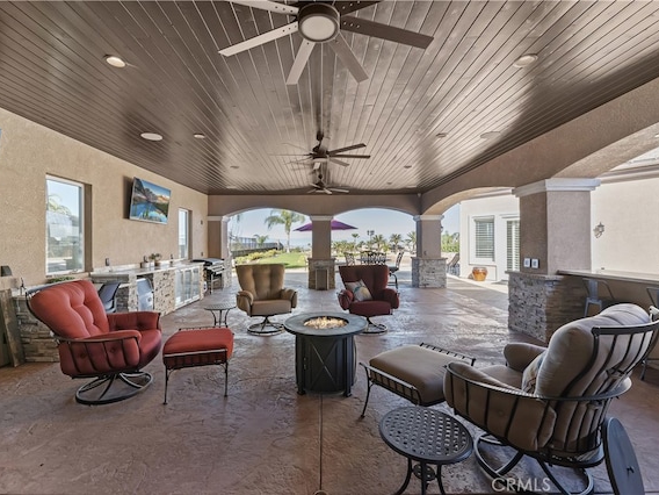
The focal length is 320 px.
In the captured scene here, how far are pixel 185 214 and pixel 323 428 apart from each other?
7.62 metres

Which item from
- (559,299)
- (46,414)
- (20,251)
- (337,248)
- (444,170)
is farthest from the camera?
(337,248)

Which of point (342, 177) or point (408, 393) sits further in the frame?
point (342, 177)

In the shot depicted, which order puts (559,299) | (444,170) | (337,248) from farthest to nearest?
(337,248), (444,170), (559,299)

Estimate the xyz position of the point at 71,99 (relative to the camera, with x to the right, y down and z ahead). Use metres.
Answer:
(-2.76, -1.58, 3.33)

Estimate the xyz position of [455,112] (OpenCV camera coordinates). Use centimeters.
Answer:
(147, -158, 375)

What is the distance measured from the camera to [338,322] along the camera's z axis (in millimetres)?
3194

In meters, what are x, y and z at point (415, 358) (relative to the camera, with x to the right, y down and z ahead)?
(0.68, 0.88, 2.54)

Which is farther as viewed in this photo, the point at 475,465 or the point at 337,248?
the point at 337,248

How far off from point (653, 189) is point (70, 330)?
995 centimetres

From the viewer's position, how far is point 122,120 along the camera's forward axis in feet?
12.8

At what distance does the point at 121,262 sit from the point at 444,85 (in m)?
5.79

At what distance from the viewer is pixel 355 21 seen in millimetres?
1797

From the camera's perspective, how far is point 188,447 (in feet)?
7.15

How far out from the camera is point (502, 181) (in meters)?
5.57

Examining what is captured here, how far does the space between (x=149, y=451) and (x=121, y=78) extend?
3.13 meters

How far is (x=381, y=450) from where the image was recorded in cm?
218

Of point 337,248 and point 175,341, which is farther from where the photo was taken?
point 337,248

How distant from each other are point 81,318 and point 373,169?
215 inches

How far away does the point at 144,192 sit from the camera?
6.13 m

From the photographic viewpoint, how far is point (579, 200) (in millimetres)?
4532

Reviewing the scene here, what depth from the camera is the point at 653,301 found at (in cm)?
352

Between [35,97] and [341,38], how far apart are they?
341 cm
